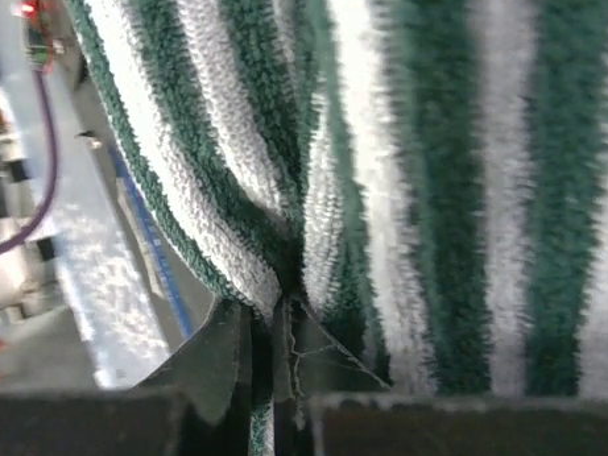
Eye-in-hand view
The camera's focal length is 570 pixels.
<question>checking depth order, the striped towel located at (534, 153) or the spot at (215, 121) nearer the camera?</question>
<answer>the striped towel located at (534, 153)</answer>
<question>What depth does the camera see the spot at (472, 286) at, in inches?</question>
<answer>Estimated at 3.8 in.</answer>
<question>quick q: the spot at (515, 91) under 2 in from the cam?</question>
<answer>no</answer>
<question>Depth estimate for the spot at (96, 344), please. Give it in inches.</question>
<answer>Depth: 24.7 in.</answer>
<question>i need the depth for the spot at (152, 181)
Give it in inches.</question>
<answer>It's 4.5 in away.</answer>
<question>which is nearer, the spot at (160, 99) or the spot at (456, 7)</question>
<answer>Closer: the spot at (456, 7)</answer>
